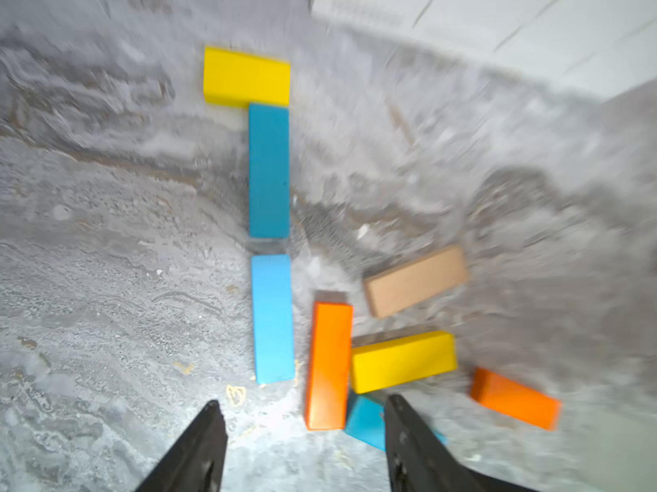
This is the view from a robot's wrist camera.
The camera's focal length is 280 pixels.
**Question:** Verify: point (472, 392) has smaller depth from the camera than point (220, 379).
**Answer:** Nope.

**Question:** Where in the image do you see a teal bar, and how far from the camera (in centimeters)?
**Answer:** (269, 170), 19.2 cm

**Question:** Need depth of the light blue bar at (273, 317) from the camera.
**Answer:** Roughly 19.3 cm.

